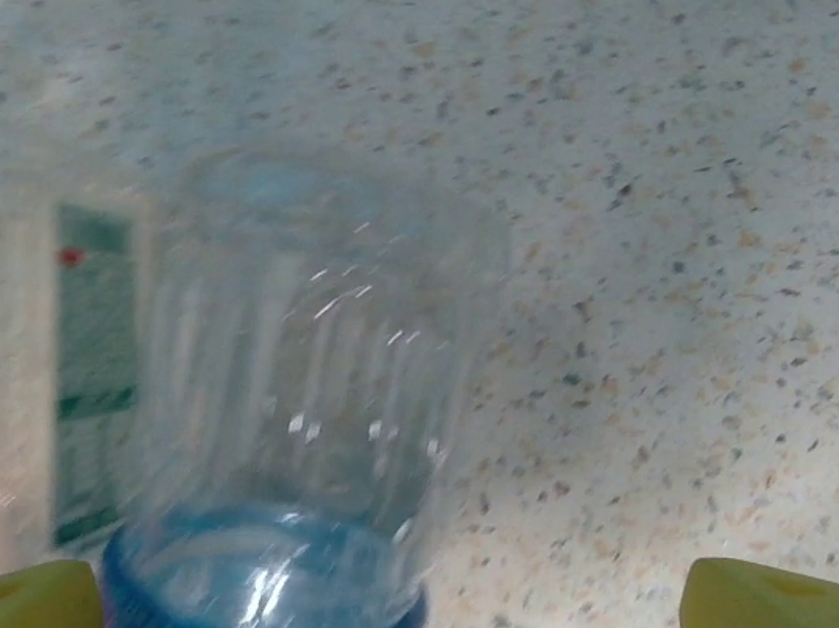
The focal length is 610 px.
tool tip to the blue-labelled bottle at (292, 454) - 6.7 centimetres
